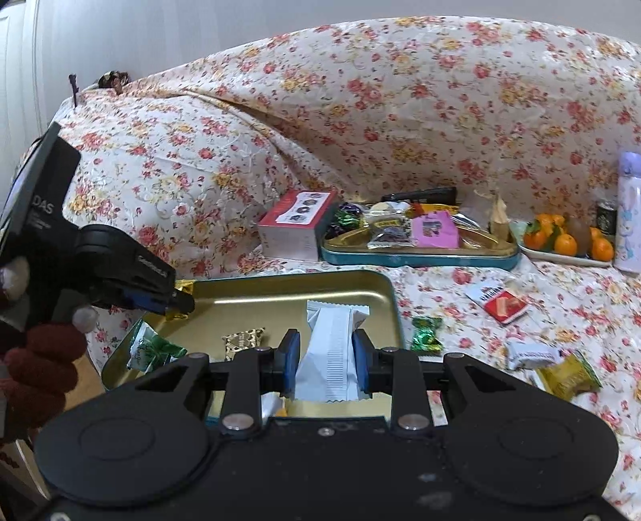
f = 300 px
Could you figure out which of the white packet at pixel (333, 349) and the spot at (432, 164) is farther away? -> The spot at (432, 164)
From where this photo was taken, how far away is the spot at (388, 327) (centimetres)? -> 31.3 cm
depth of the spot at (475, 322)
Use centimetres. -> 30.2 cm
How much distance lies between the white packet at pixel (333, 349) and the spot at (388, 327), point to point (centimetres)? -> 20.3 cm
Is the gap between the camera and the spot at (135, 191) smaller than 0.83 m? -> Yes
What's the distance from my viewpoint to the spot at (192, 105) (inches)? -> 19.0 in
